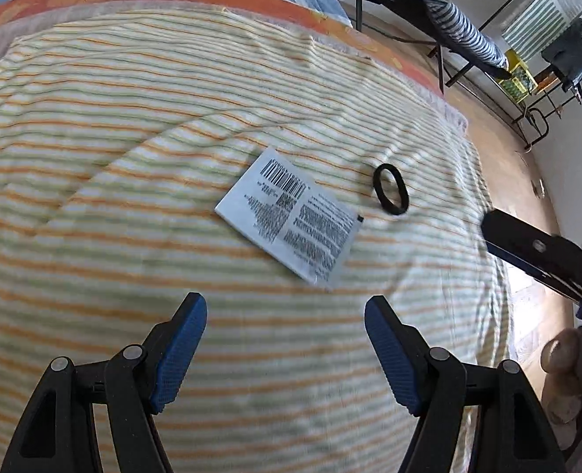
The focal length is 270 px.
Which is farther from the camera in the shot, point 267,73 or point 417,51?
point 417,51

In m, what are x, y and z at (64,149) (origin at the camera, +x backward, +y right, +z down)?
(-0.111, -0.131, -0.049)

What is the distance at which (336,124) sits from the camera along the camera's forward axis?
8.02 inches

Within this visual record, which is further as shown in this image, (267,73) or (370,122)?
(370,122)

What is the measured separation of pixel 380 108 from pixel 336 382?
24.4 cm

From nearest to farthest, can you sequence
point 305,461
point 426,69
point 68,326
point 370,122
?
point 68,326, point 305,461, point 370,122, point 426,69

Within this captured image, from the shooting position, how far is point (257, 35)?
20.2 centimetres

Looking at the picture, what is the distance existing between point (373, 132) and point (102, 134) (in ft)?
0.694

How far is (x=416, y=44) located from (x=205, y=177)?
1.940 meters

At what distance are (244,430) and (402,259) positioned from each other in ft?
0.510

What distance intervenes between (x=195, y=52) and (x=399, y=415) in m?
0.310

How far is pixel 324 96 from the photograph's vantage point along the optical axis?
210mm

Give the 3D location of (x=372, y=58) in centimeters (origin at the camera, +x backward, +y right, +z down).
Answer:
(-26.9, 10.2, -21.4)

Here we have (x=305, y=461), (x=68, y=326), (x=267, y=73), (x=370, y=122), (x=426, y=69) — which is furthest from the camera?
(x=426, y=69)

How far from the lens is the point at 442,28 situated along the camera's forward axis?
539 mm

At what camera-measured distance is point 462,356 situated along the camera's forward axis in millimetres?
194

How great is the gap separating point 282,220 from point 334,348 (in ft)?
0.264

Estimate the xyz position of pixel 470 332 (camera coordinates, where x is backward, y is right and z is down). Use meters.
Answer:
(-0.211, 0.175, 0.095)

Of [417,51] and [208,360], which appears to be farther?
[417,51]

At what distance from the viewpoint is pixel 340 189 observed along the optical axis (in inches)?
7.23

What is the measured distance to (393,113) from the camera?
25.1cm

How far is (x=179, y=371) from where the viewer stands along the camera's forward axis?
0.081 metres

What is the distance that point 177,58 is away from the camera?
16.0 cm
